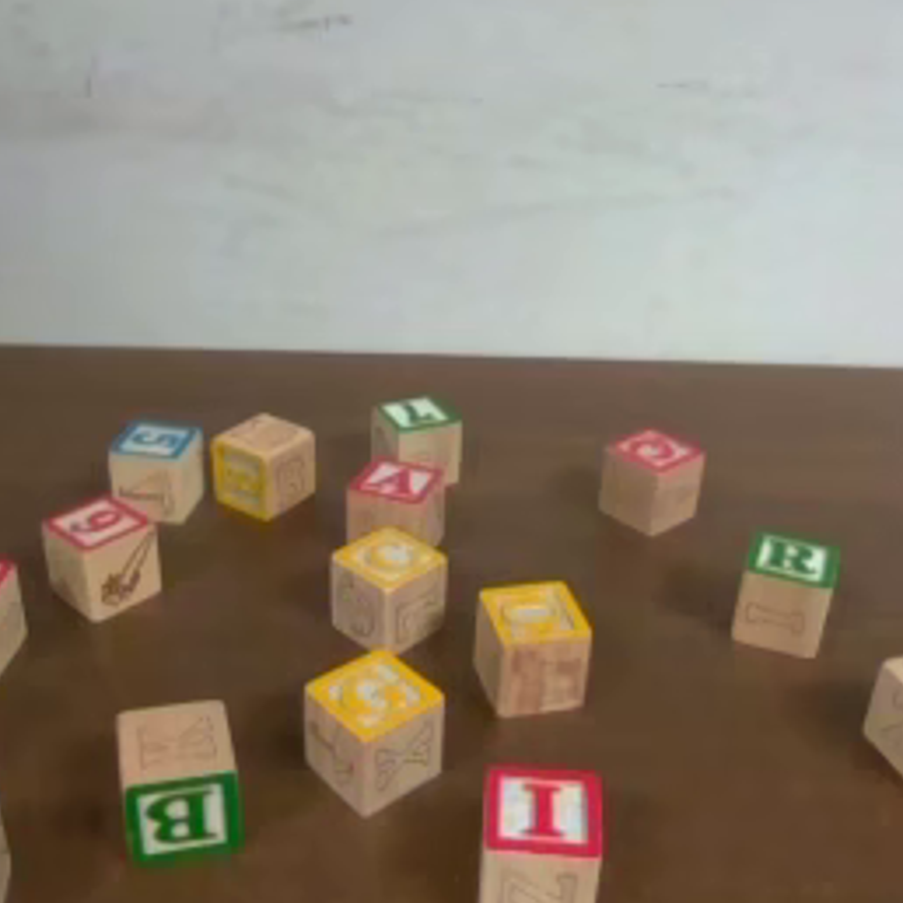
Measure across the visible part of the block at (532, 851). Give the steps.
Actual span ≈ 2.9 cm
Edges: (484, 849), (603, 856)
Apparent span = √((603 − 484)² + (856 − 849)²) = 119 px
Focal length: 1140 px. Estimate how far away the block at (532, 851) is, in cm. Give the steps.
Depth = focal length × actual span / apparent span = 1140 × 2.9 / 119 = 27.8 cm
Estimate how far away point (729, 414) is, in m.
0.572
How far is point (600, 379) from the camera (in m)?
0.605
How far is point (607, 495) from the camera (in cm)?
48.2
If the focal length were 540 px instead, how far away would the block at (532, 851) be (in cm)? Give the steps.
Depth = focal length × actual span / apparent span = 540 × 2.9 / 119 = 13.2 cm
